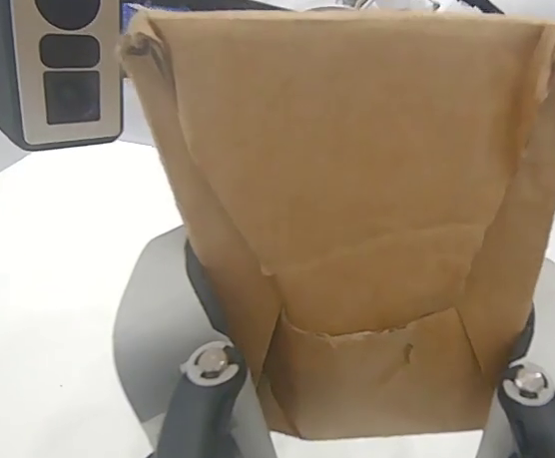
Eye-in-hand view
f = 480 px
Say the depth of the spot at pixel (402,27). 75 millimetres.
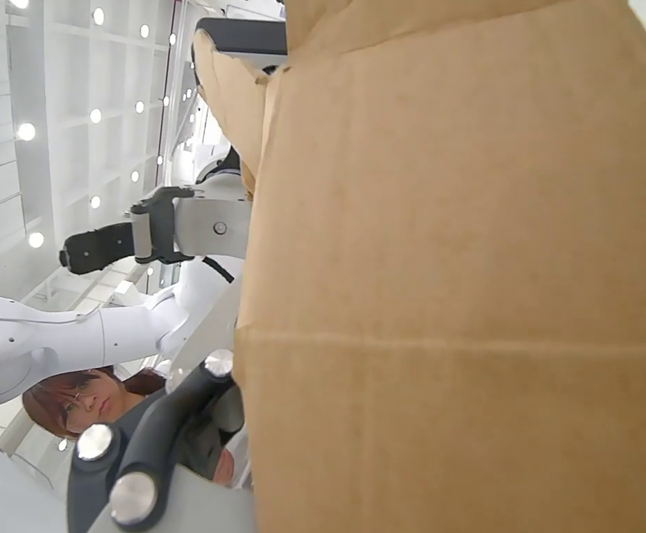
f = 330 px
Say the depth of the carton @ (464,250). 58 millimetres.
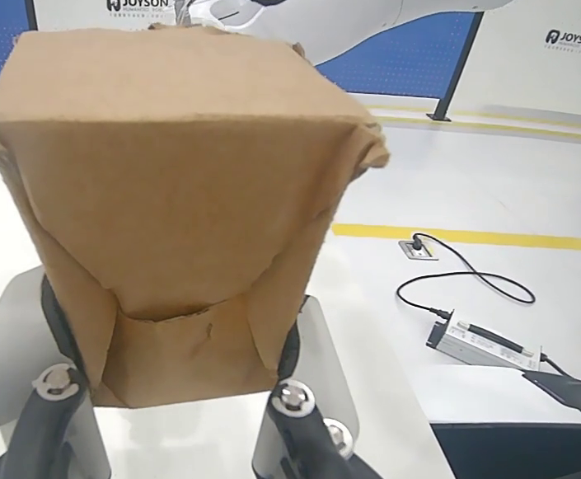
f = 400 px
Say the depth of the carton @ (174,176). 73 millimetres.
